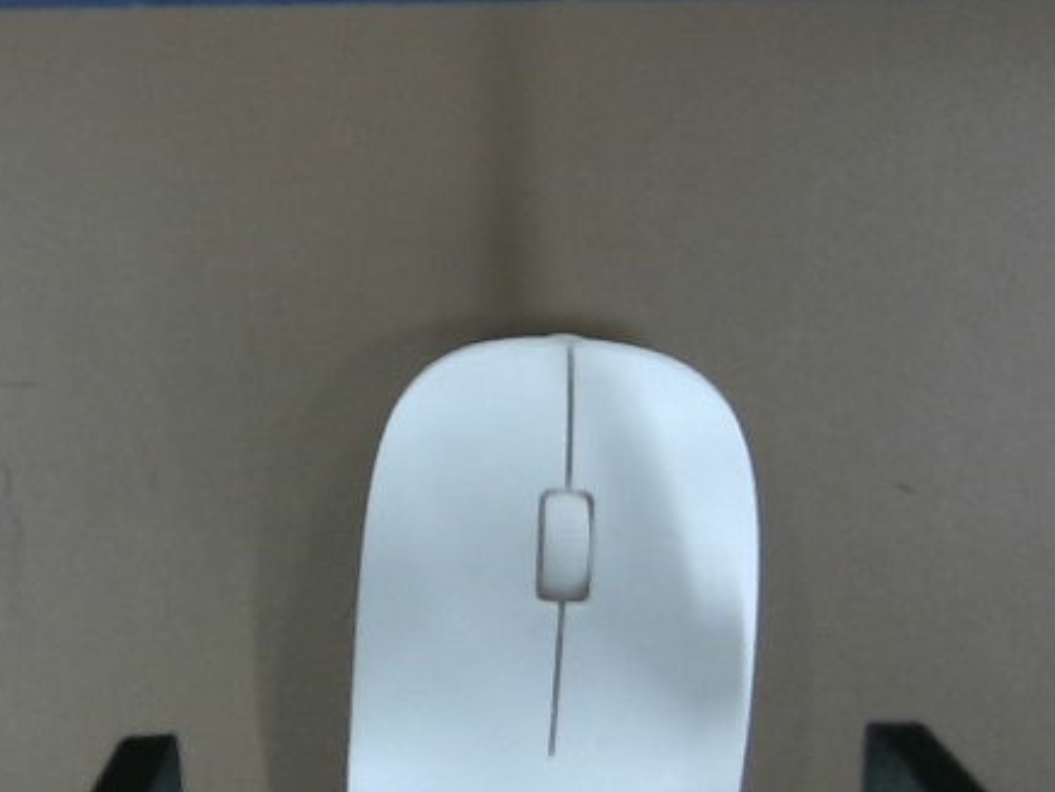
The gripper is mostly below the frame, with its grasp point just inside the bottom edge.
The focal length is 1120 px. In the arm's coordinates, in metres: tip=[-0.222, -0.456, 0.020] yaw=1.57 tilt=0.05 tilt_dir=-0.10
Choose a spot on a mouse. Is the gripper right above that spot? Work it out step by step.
Mouse: at (558, 573)
Going straight down, the gripper lands at: (510, 717)
Offset right in the picture: about 0.008 m
Offset up in the picture: about 0.023 m
Picture right, in the arm's axes = (cos(yaw), sin(yaw)) = (cos(1.57), sin(1.57)) = (0.001, 1.000)
Picture up, in the arm's axes = (-sin(yaw), cos(yaw)) = (-1.000, 0.001)
Move = offset right * picture right + offset up * picture up = 0.008 * (0.001, 1.000) + 0.023 * (-1.000, 0.001) = (-0.023, 0.008) m
Target = tip + move = (-0.222, -0.456) + (-0.023, 0.008) = (-0.245, -0.448) m
Length of the move = sqrt((-0.023)^2 + 0.008^2) = 0.024 m
Lined up (within 0.02 m)? 0.024 >= 0.02, so no
